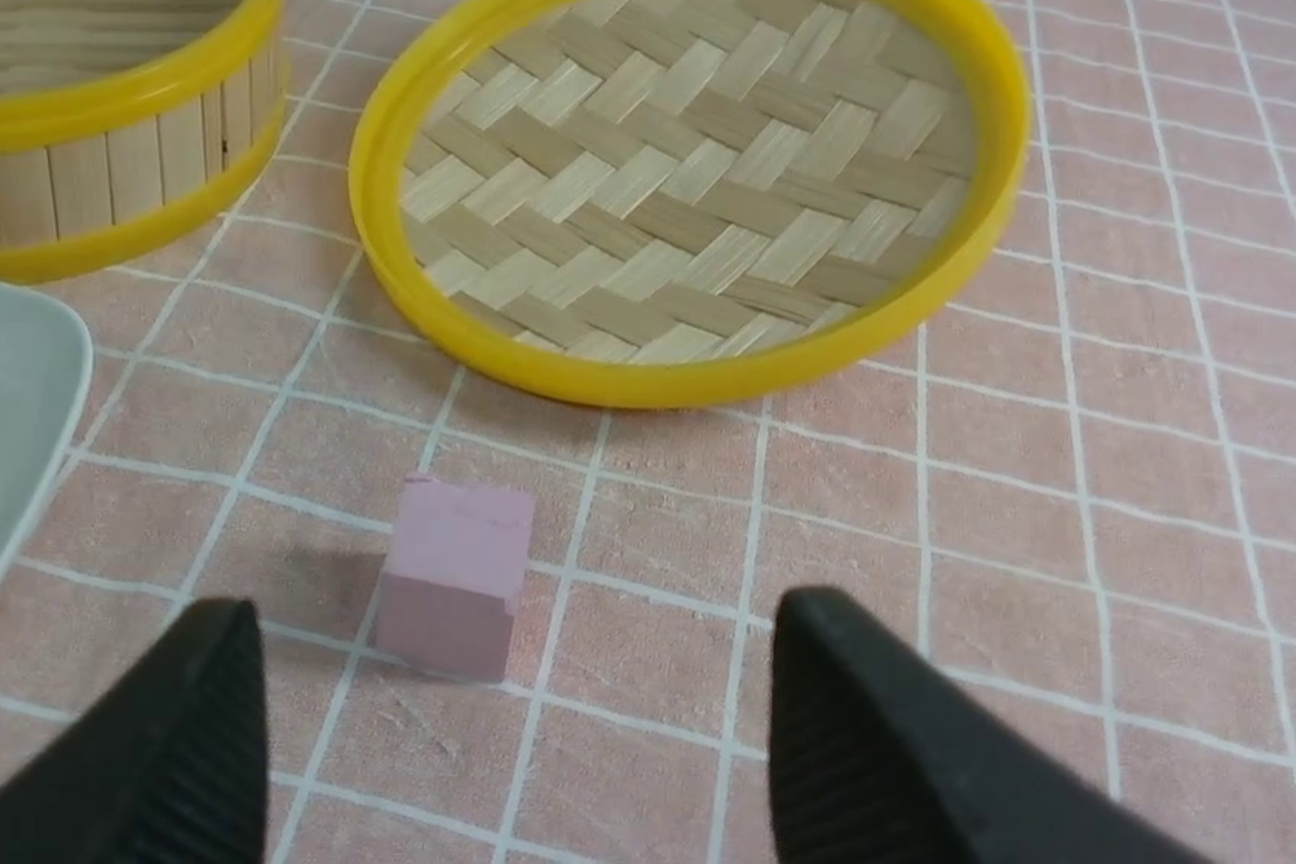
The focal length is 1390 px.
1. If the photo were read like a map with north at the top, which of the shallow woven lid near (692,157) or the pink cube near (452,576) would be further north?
the shallow woven lid
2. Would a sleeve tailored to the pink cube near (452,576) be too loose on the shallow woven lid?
no
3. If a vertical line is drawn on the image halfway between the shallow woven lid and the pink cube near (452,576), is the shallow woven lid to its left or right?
right
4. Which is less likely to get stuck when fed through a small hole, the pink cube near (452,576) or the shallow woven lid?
the pink cube
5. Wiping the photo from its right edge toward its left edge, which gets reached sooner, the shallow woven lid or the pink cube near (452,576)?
the shallow woven lid
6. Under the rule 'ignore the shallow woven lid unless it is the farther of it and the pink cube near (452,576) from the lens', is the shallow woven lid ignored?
no
